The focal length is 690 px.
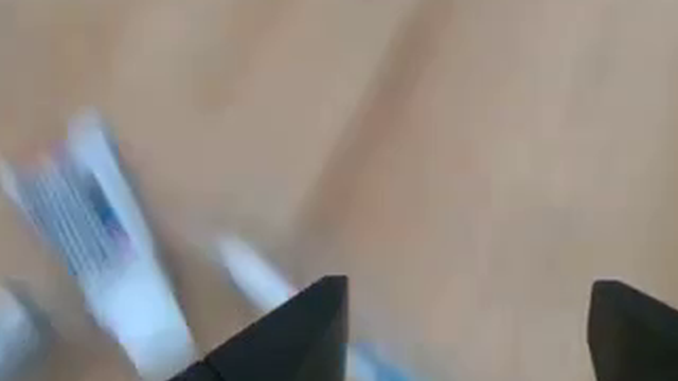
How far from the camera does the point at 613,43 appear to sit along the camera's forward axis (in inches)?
9.15

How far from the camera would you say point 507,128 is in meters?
0.22

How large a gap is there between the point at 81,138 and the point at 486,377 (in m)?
0.16

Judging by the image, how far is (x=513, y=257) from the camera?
0.20m

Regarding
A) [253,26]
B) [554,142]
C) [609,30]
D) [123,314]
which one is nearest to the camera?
[123,314]

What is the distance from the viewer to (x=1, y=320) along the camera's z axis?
0.21m

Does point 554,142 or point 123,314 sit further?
point 554,142

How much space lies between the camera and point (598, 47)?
0.23 meters

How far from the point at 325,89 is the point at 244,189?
46mm

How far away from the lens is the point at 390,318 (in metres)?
0.19

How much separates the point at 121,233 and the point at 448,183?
97 millimetres

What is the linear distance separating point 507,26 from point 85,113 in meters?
0.15

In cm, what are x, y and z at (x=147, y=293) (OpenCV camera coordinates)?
(-5.0, 2.7, 18.9)

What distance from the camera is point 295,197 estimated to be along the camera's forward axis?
0.22 meters

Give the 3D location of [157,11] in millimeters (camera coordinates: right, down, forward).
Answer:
(-68, -69, 274)

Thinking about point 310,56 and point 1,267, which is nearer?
point 1,267

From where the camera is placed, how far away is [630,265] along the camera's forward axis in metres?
0.19

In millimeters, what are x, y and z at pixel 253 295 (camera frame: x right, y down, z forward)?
(-24, 30, 201)

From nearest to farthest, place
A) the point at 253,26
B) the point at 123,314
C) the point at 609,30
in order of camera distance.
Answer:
the point at 123,314 < the point at 609,30 < the point at 253,26

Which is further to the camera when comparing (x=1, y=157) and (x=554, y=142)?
(x=1, y=157)

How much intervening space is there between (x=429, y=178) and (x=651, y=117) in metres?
0.08

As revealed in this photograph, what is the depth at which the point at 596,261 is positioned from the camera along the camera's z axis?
19.2cm

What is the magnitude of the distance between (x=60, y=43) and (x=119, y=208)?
0.09 m
